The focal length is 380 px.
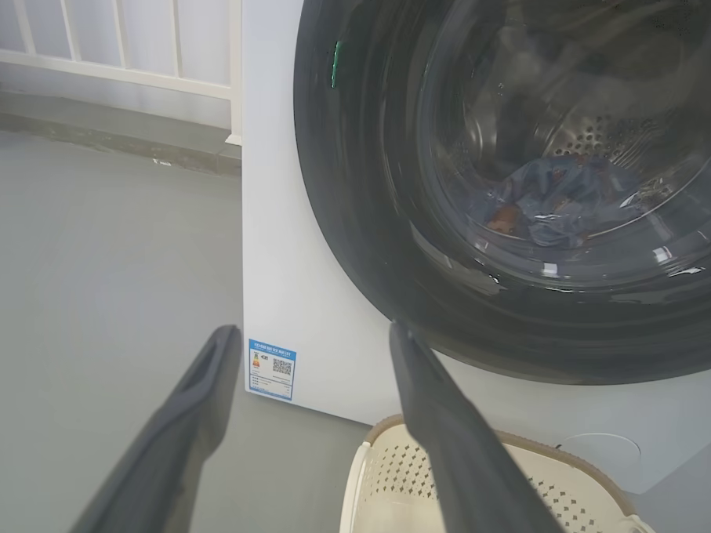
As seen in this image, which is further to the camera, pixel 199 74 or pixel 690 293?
pixel 199 74

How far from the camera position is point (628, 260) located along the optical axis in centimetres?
37.6

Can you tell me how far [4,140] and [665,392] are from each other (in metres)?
1.79

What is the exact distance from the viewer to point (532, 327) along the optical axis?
0.37 metres

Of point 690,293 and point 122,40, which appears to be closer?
point 690,293

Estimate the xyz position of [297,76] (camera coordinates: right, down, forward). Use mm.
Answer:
(-44, -145, 297)

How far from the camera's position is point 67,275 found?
2.397 feet

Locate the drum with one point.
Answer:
(615, 132)

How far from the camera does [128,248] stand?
0.84 meters

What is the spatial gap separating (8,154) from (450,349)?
4.819 ft

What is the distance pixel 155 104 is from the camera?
126.1 cm

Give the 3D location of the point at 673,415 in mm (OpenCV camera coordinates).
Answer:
(367, 172, 437)

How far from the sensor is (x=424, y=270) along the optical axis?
1.202ft

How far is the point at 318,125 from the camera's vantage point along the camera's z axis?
0.31 metres

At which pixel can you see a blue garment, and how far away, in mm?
[554, 202], 446 mm

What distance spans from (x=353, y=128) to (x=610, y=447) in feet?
1.65

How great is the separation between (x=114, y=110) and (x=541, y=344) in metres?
1.51

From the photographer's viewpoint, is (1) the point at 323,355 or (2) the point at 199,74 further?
(2) the point at 199,74

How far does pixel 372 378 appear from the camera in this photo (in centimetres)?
49.2
